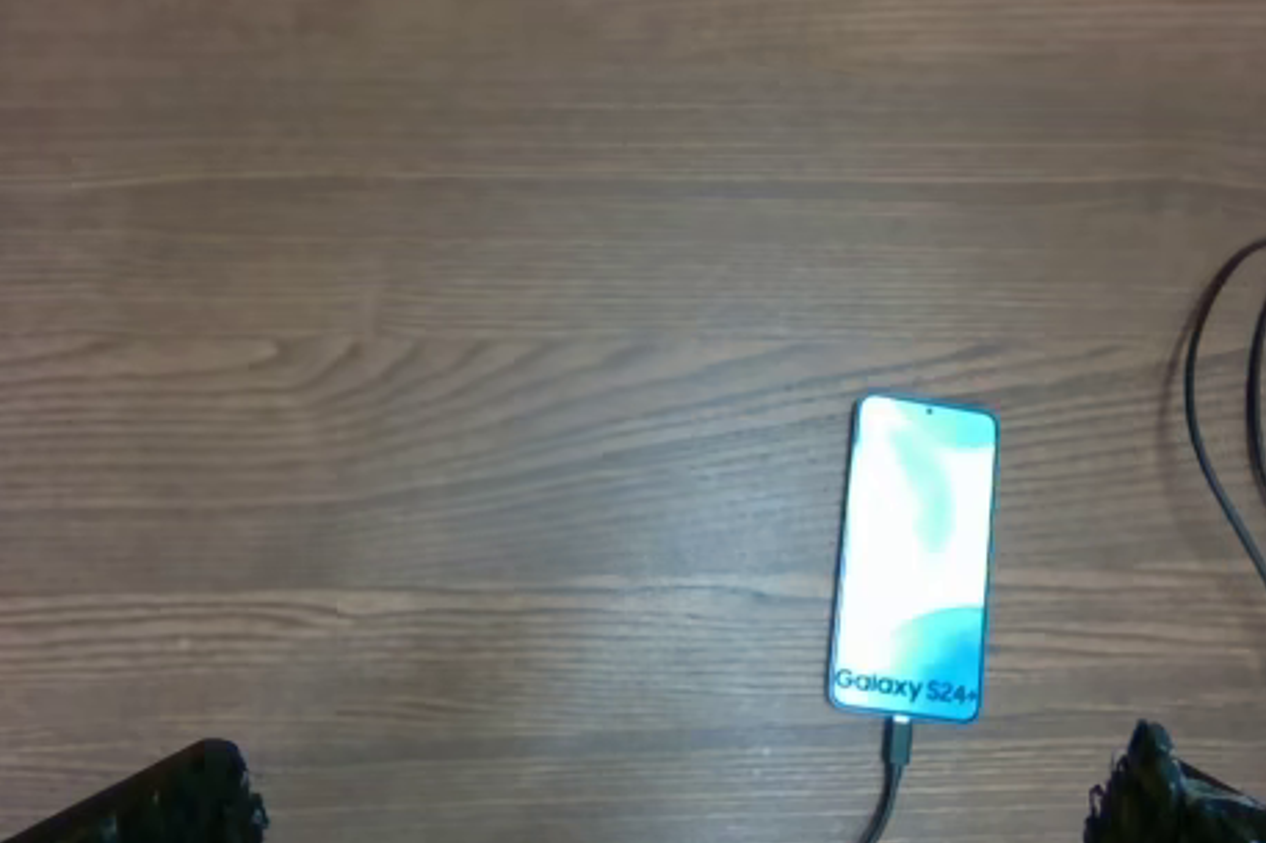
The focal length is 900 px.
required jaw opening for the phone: 7.6 centimeters
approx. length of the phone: 15.7 centimeters
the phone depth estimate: 44.6 centimeters
